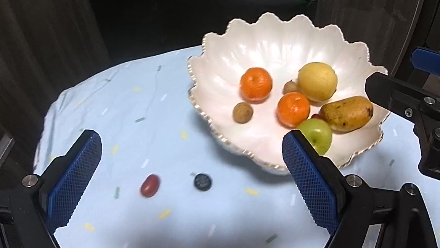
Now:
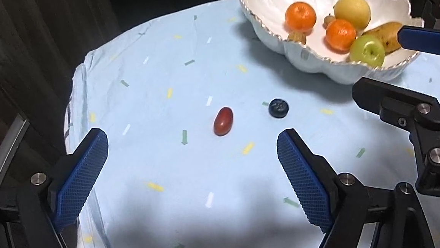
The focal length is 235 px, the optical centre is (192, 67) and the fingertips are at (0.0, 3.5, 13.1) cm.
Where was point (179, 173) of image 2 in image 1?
[106, 221]
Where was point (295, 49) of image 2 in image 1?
[218, 139]
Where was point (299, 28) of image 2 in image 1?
[251, 97]
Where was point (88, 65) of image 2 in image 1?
[59, 106]
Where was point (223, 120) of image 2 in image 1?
[148, 186]
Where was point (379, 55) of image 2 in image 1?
[322, 144]
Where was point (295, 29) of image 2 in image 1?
[247, 98]
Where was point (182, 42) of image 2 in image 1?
[139, 95]
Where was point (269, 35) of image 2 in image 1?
[202, 116]
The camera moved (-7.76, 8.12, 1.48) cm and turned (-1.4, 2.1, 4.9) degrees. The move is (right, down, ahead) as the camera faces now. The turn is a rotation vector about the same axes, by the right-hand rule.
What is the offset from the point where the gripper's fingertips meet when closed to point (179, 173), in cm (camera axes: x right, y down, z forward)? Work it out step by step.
Match in image 1: (106, 221)
Lens distortion: too large to triangulate
Depth by eye: about 19.8 cm
Right of the camera: about -1.2 cm
Down from the camera: about 9.6 cm
Offset = (right, down, depth) - fingertips = (-1.2, 9.6, 19.8) - (0.0, 3.5, 13.1) = (-1.2, 6.1, 6.7) cm
Is that point where the fingertips would close? no
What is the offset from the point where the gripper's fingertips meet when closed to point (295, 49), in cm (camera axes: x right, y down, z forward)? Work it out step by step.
Match in image 1: (218, 139)
Lens distortion: small
With the camera's turn undone = (218, 139) rotated by (1.4, -2.1, -4.9) degrees = (215, 130)
Parallax in y = 130 - 49 = 81 px
Pixels from centre = 130 - 67 = 63 px
Depth = (focal length * move down - pixels from centre * move ahead) / parallax = (235 * 8.12 - 63 * 1.48) / 81 = (1908.2 - 93.24) / 81 = 1814.96 / 81 = 22.4 cm
Right of the camera: about 10.7 cm
Down from the camera: about -1.8 cm
Offset = (right, down, depth) - fingertips = (10.7, -1.8, 22.4) - (0.0, 3.5, 13.1) = (10.7, -5.3, 9.3) cm
Is that point where the fingertips would close? no
